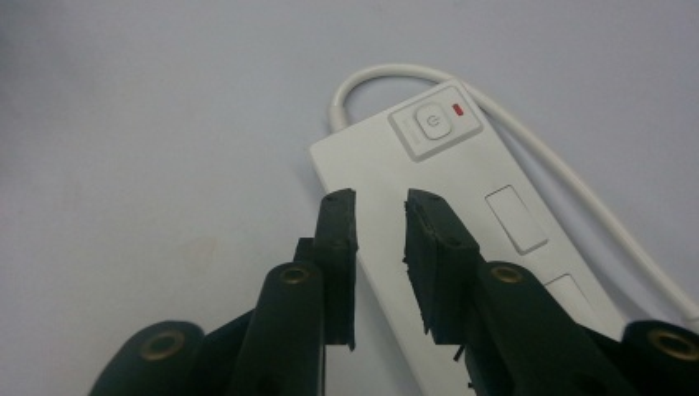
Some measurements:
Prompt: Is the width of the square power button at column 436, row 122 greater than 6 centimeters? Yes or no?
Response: No

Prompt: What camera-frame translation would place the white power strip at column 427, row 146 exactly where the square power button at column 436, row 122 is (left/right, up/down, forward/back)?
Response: Right: 0.5 centimeters, up: 1.2 centimeters and forward: 0.3 centimeters

